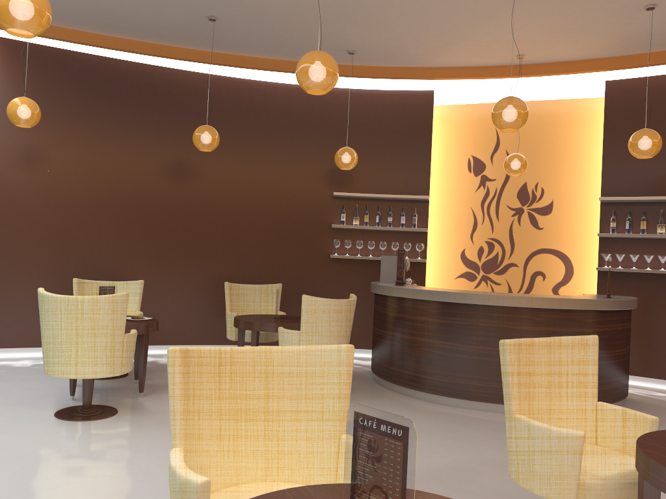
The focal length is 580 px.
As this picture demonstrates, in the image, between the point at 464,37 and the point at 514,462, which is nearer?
the point at 514,462

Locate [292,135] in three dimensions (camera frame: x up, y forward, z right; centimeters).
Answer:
(161, 814, -57)

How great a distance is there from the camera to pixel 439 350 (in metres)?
5.58

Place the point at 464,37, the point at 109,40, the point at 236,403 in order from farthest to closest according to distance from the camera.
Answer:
the point at 109,40 > the point at 464,37 > the point at 236,403

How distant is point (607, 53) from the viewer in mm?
6974

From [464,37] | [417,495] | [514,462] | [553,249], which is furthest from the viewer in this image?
[553,249]

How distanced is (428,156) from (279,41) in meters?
2.58

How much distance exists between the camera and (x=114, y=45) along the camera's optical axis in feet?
23.6

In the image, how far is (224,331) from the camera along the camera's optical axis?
7.92 meters

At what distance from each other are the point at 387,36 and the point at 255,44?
5.53ft

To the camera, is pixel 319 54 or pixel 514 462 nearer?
pixel 514 462

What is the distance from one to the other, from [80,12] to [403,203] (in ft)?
15.3

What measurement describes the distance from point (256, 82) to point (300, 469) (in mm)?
6657

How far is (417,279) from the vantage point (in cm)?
810

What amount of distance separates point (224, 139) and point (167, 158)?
0.81 metres

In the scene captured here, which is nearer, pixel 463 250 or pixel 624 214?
pixel 624 214

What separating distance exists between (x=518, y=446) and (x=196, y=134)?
16.0ft

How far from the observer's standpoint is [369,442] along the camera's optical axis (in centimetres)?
134

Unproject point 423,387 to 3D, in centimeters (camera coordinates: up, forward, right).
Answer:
(-136, 568, 89)

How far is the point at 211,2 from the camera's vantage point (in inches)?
239

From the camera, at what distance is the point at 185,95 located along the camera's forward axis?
7754 millimetres

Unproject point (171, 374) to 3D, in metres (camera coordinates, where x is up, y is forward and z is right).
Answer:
(-0.44, 2.02, -0.57)

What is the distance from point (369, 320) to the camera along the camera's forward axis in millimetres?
8164
